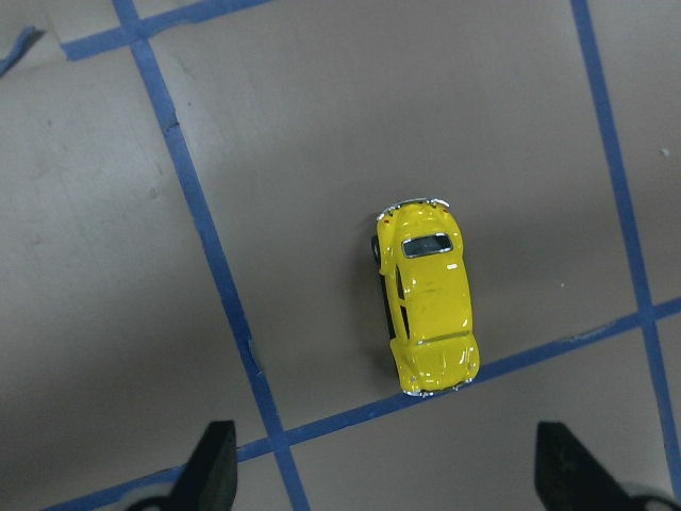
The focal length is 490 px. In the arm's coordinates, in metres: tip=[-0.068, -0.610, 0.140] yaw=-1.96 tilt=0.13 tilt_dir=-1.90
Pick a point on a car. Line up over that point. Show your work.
Car: at (417, 244)
Where the gripper would land: (337, 332)
Error right in the image: about 0.040 m
Error up in the image: about 0.053 m
Image right, in the arm's axes = (cos(yaw), sin(yaw)) = (cos(-1.96), sin(-1.96)) = (-0.379, -0.925)
Image up, in the arm's axes = (-sin(yaw), cos(yaw)) = (0.925, -0.379)
Move = error right * image right + error up * image up = 0.040 * (-0.379, -0.925) + 0.053 * (0.925, -0.379) = (0.034, -0.057) m
Goal = tip + move = (-0.068, -0.610) + (0.034, -0.057) = (-0.034, -0.667) m
Length of the move = sqrt(0.034^2 + (-0.057)^2) = 0.066 m
Lined up already (within 0.02 m)? 0.066 >= 0.02, so no
